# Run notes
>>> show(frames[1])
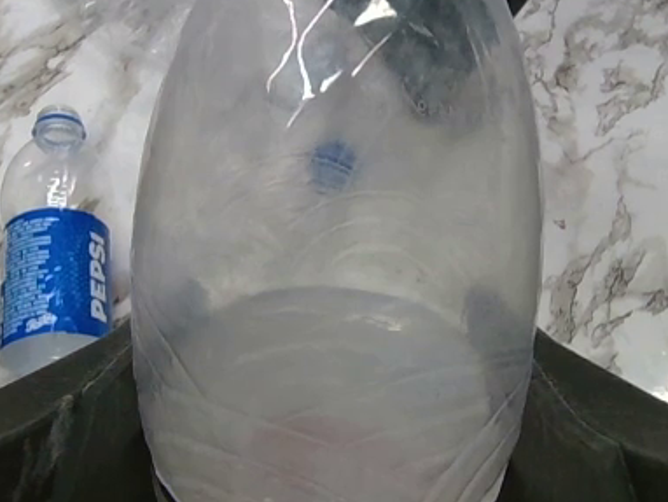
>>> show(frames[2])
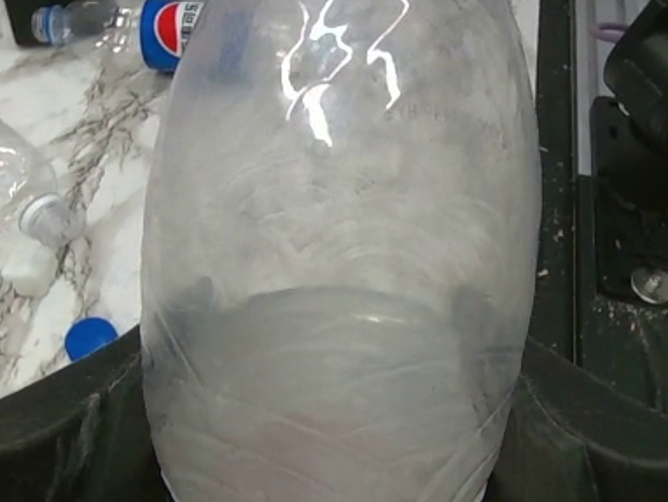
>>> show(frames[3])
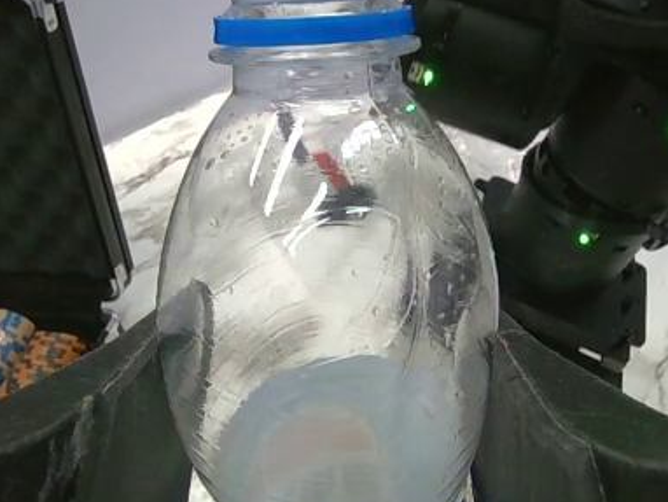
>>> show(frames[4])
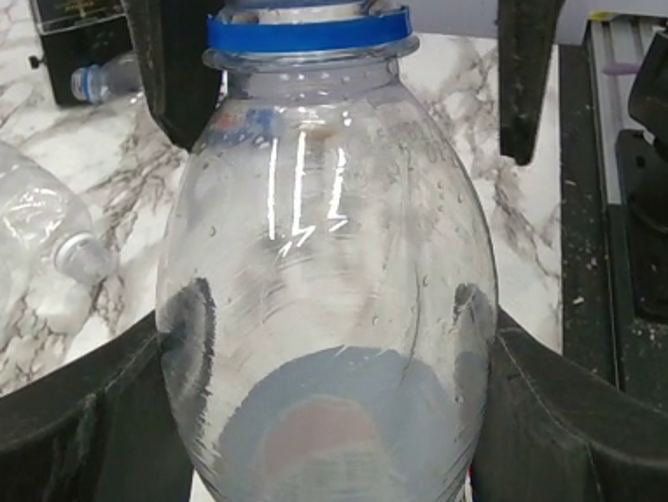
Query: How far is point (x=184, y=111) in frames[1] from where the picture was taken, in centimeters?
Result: 8
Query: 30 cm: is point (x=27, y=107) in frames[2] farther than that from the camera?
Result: yes
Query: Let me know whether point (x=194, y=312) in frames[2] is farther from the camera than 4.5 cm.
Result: yes
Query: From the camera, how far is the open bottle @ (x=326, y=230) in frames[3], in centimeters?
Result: 10
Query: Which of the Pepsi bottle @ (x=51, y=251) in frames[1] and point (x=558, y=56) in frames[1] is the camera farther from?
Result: point (x=558, y=56) in frames[1]
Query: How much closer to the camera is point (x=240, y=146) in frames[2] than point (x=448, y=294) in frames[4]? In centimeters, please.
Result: 3
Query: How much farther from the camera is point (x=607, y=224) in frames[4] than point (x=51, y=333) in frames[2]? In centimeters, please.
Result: 7
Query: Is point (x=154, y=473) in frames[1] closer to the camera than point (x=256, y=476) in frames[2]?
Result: no
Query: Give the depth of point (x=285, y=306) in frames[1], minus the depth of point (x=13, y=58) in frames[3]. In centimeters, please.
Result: -32
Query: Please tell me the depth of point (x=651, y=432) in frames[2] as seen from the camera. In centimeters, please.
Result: 7
